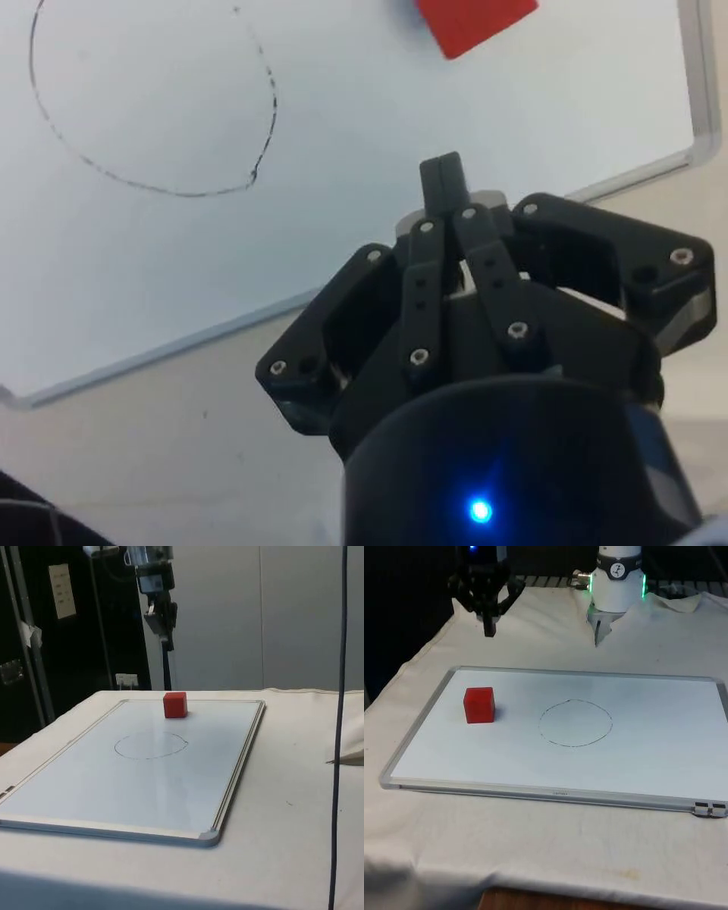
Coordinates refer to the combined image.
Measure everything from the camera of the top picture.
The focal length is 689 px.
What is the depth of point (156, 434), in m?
0.656
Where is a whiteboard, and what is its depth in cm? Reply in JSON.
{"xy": [137, 284], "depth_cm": 51.1}
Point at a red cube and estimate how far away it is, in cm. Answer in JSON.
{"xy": [473, 22], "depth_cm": 33.0}
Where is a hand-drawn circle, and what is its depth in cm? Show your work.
Pixel: (149, 103)
Endpoints: (40, 96), (272, 96)
Size in the image = 272 − 40 = 232 px
Real size ≈ 13.2 cm
Distance = focal length × real size ÷ size in the image = 689 × 13.2 ÷ 232 = 39.2 cm
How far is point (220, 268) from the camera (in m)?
0.505
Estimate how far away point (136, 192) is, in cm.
45.2
